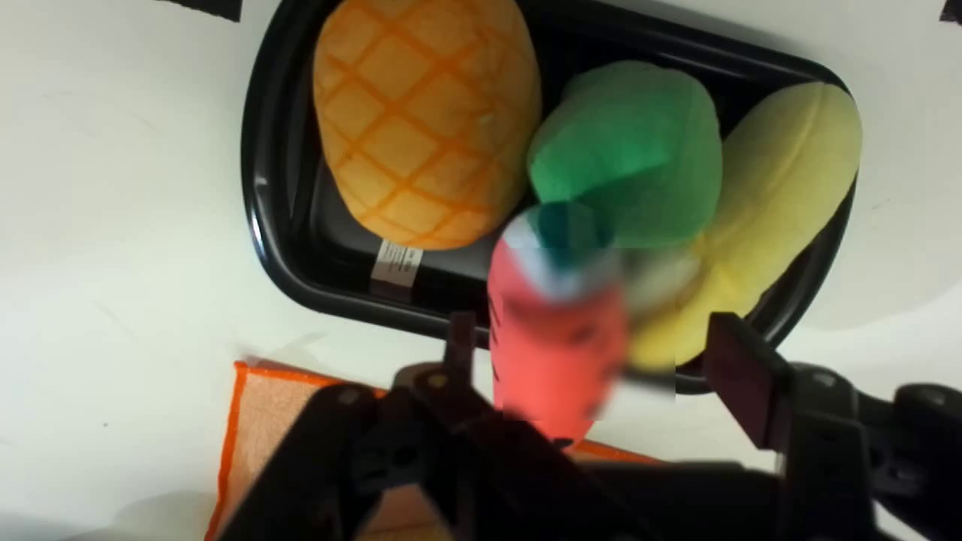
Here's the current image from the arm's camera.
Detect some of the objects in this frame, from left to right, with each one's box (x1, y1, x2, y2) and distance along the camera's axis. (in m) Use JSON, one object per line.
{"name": "orange cloth", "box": [204, 361, 655, 541], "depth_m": 0.290}
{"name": "black plastic tray", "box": [241, 0, 854, 394], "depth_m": 0.256}
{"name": "orange pineapple plush toy", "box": [313, 0, 541, 249], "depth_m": 0.183}
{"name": "green plush toy", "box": [528, 61, 722, 249], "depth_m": 0.178}
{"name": "yellow banana plush toy", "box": [631, 83, 862, 370], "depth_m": 0.198}

